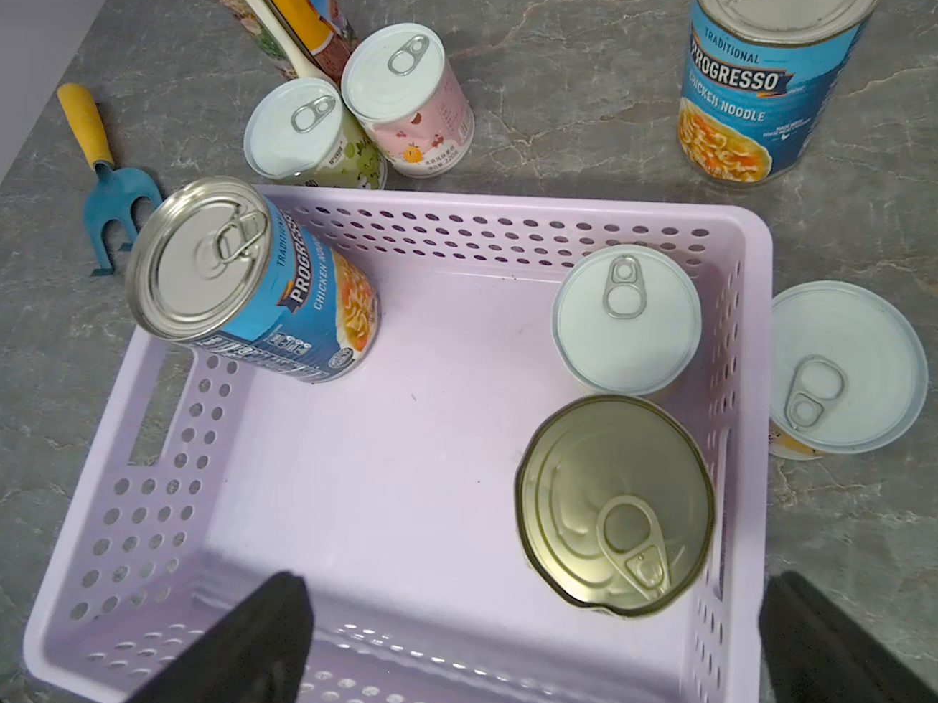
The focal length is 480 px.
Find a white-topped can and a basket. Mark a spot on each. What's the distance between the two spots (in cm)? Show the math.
White-topped can: at (400, 87), depth ≈ 31.9 cm
Basket: at (347, 482), depth ≈ 31.4 cm
Offset across the image ≈ 24.3 cm
Depth offset = 31.9 - 31.4 = 0.5 cm
Total distance = sqrt(offset across the image^2 + depth offset^2) = sqrt(24.3^2 + 0.5^2) = 24.3 cm
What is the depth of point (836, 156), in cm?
31.1
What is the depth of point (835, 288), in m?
0.23
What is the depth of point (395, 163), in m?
0.36
